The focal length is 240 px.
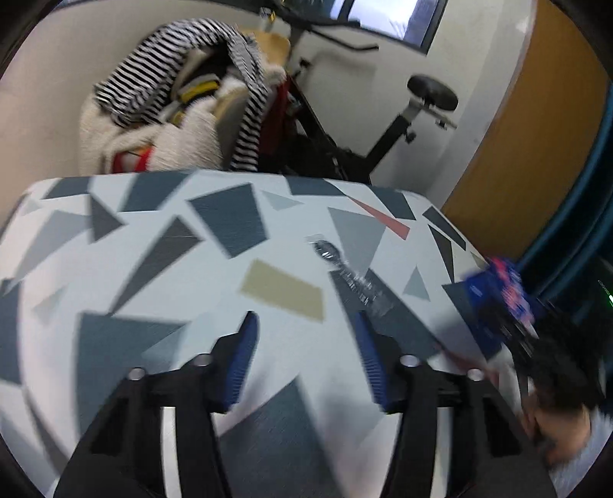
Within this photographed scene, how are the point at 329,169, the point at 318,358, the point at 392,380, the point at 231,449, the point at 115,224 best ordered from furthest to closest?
the point at 329,169, the point at 115,224, the point at 318,358, the point at 231,449, the point at 392,380

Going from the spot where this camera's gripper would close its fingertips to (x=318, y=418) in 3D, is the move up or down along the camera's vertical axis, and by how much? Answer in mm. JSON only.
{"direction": "down", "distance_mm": 95}

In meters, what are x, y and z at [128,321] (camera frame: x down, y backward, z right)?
(0.059, -0.161, -0.157)

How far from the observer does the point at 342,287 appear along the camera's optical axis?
26.0 cm

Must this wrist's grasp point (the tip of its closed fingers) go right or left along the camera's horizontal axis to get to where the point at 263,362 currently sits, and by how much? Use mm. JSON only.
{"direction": "left", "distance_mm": 34}

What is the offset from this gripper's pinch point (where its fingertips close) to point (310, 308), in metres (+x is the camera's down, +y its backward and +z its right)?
(0.018, -0.099, 0.006)

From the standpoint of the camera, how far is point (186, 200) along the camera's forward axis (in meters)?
0.292

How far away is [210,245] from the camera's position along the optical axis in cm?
24.9

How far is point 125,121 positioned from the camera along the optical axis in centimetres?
43.7

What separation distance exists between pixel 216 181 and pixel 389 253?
0.287m

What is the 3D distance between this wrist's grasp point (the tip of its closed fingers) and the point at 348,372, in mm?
101

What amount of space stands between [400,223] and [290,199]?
204 mm

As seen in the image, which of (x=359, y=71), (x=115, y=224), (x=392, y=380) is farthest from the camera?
(x=359, y=71)

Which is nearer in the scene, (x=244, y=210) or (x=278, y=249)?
(x=278, y=249)

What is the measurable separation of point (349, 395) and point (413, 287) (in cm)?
17.7

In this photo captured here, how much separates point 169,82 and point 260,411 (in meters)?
0.694

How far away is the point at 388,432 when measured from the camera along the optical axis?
15.3 cm

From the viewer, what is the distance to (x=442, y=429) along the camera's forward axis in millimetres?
157

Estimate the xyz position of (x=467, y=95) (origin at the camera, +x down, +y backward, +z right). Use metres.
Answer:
(-0.725, -0.695, 0.740)

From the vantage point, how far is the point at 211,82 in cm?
43.0

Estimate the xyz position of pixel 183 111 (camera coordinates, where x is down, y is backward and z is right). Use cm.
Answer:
(-34.7, -43.7, -29.3)

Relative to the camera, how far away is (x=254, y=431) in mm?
136

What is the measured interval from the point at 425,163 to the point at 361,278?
0.993 meters

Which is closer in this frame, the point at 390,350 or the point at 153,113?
the point at 390,350

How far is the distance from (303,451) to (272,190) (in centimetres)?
34.3

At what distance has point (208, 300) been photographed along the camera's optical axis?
204mm

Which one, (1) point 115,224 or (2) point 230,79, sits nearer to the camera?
(1) point 115,224
